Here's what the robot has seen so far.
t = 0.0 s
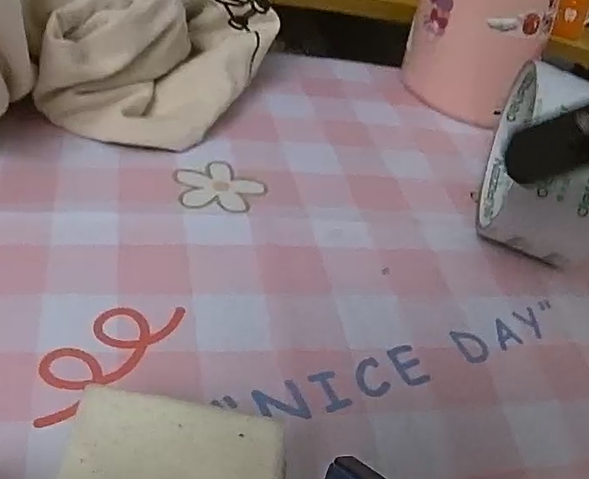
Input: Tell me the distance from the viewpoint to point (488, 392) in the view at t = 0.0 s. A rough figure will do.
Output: Approx. 21cm
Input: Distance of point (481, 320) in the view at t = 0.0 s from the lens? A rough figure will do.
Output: Approx. 24cm
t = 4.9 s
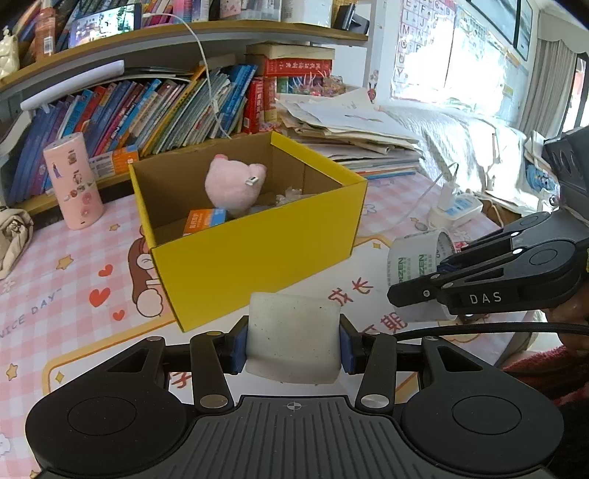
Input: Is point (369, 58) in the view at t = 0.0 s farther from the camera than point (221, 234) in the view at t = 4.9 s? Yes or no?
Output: Yes
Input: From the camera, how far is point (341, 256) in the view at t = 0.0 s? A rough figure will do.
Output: Approx. 25cm
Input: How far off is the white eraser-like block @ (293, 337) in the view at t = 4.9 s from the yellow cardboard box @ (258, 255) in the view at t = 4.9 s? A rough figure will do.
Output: Approx. 15cm
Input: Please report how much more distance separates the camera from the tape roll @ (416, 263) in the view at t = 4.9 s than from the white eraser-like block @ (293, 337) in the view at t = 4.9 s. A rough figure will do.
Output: Approx. 7cm
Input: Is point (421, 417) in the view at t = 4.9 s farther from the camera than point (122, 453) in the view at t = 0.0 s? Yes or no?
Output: No
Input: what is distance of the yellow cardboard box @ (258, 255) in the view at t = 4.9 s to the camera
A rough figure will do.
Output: Approx. 26cm
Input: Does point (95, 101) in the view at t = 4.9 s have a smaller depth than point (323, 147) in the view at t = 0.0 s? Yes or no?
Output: No
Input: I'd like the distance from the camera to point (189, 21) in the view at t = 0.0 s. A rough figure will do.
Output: Approx. 33cm
